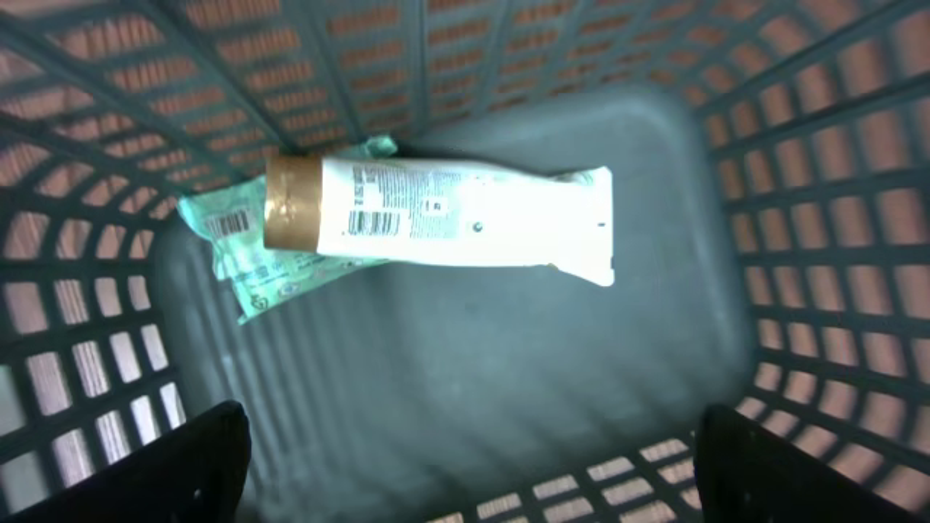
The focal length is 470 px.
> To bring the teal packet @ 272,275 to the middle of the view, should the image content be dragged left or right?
right
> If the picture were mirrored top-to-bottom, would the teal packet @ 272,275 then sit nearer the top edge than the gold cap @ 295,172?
yes
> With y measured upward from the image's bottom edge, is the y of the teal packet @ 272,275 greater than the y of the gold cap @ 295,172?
no
